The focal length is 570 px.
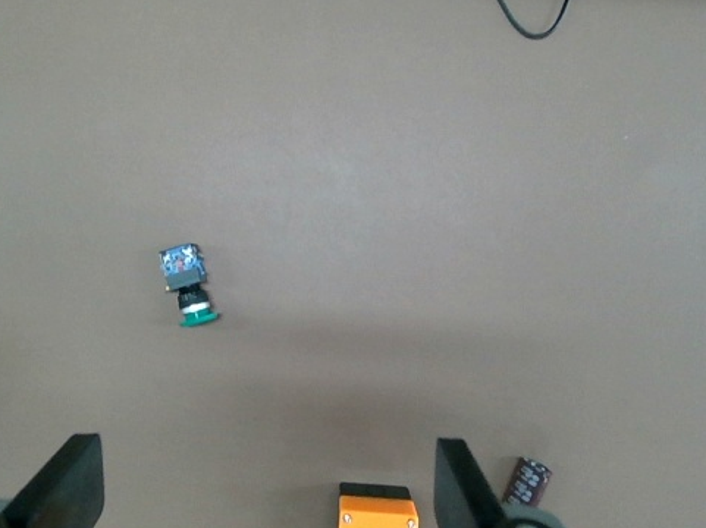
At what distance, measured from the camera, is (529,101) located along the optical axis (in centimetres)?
57.5

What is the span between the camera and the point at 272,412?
1.899 ft

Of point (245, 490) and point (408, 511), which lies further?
point (245, 490)

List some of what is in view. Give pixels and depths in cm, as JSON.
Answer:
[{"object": "green-capped button", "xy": [190, 286], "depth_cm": 54.6}]

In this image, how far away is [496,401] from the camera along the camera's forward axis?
1.928 ft

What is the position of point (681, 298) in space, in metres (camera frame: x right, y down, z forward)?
(0.328, 0.034, 0.590)

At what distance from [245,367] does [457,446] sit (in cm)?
45.7

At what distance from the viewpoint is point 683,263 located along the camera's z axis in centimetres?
58.9

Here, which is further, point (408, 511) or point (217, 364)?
point (217, 364)

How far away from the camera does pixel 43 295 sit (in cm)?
56.3

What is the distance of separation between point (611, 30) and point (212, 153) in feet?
1.372

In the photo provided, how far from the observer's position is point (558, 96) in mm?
576

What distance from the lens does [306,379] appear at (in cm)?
57.9

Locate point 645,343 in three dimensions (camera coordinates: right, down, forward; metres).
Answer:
(0.292, 0.080, 0.591)

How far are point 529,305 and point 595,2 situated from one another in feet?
1.019

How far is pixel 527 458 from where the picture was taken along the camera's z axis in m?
0.591

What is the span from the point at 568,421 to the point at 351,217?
30.0 centimetres
